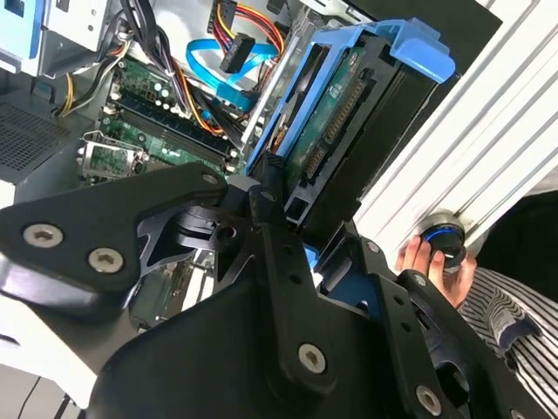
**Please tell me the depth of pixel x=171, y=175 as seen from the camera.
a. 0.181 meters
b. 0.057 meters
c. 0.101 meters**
c.

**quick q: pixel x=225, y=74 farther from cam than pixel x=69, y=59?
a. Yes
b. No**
a.

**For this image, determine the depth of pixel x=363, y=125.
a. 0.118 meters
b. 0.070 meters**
a.

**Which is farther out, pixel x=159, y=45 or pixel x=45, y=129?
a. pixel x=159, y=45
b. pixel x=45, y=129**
b.

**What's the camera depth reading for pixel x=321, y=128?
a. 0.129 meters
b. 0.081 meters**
a.

